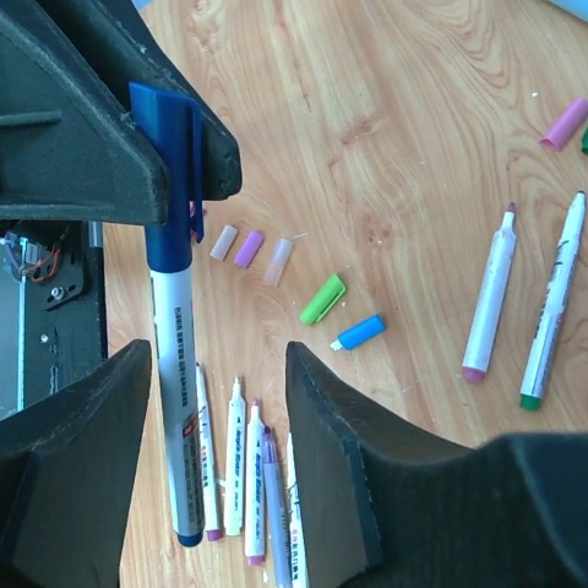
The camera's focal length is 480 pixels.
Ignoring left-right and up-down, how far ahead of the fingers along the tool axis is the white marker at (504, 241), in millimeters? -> Around 125 mm to go.
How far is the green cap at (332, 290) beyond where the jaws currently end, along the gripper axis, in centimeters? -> Around 13.8 cm forward.
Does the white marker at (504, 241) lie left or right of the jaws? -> Right, as far as I can tell.
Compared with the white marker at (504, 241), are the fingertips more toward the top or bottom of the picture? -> The fingertips are closer to the bottom edge than the white marker at (504, 241).
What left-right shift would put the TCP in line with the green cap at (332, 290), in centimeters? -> About 7.4 cm right, I think.
